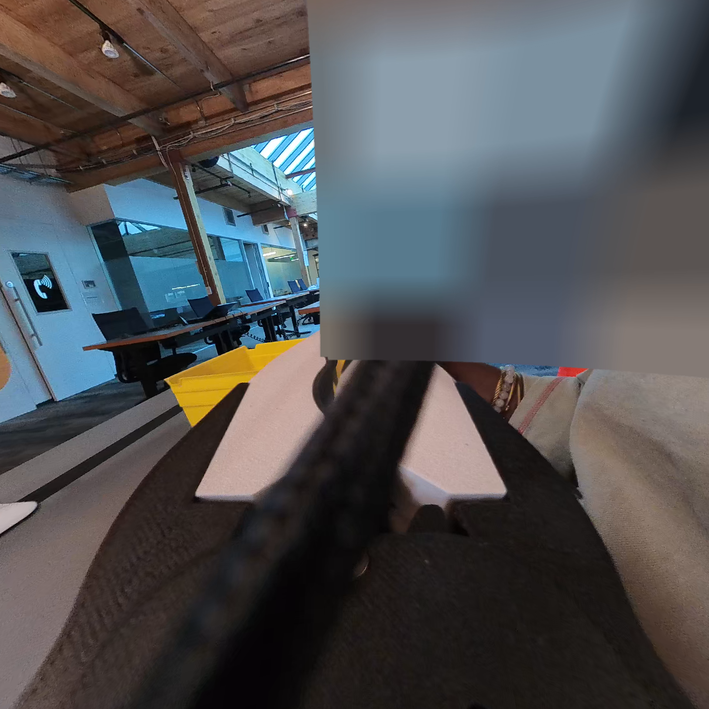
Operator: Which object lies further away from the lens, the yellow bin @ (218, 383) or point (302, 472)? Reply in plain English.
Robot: Between the yellow bin @ (218, 383) and point (302, 472), the greater distance from the camera belongs to the yellow bin @ (218, 383).
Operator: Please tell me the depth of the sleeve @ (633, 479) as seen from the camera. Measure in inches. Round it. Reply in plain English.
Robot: The distance between the lens and the sleeve @ (633, 479) is 7 inches.
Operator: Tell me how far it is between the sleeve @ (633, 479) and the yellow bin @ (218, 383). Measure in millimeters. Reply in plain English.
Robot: A straight line from the sleeve @ (633, 479) to the yellow bin @ (218, 383) would be 457 millimeters long.
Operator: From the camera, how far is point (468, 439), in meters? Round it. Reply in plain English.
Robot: Point (468, 439) appears at a camera distance of 0.07 meters.
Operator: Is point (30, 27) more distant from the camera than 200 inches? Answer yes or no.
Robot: No
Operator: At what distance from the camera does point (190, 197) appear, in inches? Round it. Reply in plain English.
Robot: The camera is separated from point (190, 197) by 170 inches.
